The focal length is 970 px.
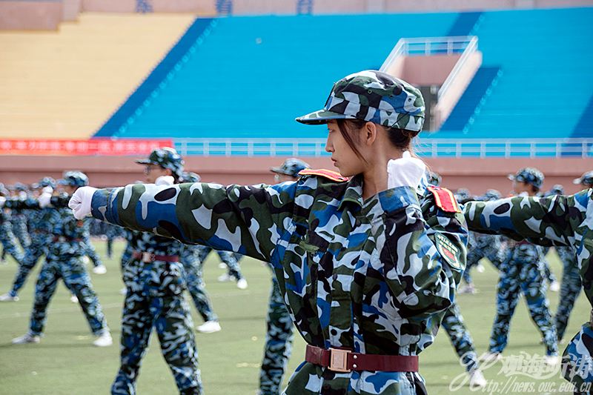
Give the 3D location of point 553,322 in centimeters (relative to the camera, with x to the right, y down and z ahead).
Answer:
(282, 137, 1061)

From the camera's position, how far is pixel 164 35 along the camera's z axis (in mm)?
43344

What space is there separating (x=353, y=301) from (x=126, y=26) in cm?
4277

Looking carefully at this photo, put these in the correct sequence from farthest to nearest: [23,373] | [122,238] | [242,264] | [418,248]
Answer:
[122,238]
[242,264]
[23,373]
[418,248]

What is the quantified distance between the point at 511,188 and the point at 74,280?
20.1m

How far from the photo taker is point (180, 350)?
6719 mm

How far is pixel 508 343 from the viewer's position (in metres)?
11.1

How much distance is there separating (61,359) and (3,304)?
17.4ft

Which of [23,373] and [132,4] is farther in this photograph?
[132,4]

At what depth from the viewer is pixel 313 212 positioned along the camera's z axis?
3.12m

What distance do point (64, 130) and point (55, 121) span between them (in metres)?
0.89

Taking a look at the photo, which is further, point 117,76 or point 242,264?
point 117,76

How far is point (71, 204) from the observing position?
3.28 m

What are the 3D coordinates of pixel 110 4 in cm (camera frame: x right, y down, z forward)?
(-881, -914, 4581)

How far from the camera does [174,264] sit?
23.7 ft

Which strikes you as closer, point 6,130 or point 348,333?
point 348,333

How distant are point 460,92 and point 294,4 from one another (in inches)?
461

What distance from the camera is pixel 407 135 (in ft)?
10.2

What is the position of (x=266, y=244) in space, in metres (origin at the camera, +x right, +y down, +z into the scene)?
(-0.10, 0.16, 3.21)

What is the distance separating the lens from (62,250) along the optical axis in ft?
35.3

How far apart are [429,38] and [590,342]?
3566 cm

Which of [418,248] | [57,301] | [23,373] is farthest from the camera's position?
[57,301]

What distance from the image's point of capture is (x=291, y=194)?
3.20m
